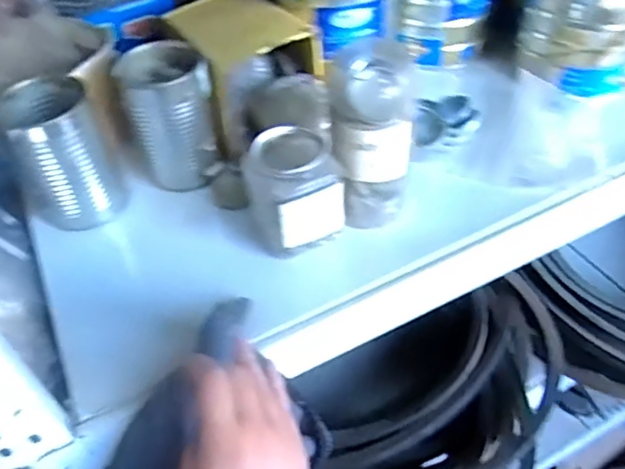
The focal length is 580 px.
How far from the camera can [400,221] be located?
51.5cm

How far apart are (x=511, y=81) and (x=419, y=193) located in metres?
0.153

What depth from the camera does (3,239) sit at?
0.501 m

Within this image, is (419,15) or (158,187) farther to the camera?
(419,15)

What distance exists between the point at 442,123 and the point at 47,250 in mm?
361

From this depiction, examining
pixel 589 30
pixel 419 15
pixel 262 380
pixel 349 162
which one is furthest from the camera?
pixel 419 15

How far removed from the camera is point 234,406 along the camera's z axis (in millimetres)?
350

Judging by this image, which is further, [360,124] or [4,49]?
[4,49]

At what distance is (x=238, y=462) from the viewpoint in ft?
1.103

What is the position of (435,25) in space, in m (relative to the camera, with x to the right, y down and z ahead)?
(0.131, -0.223, 0.616)

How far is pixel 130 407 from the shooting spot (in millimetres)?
394

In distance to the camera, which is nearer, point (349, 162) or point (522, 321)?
point (349, 162)

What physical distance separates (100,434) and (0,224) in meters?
0.236

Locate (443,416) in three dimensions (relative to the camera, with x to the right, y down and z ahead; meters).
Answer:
(0.135, 0.187, 0.592)

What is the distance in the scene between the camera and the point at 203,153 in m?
0.526

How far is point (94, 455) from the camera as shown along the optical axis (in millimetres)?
398

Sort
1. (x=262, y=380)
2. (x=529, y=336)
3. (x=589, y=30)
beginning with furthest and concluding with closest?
(x=529, y=336), (x=589, y=30), (x=262, y=380)

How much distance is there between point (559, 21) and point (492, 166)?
0.549ft

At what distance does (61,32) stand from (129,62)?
9.4 cm

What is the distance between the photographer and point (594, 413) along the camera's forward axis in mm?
1058

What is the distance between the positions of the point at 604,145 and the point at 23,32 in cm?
55.8

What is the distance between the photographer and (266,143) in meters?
0.434

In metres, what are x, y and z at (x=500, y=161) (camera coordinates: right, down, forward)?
(0.169, -0.066, 0.517)
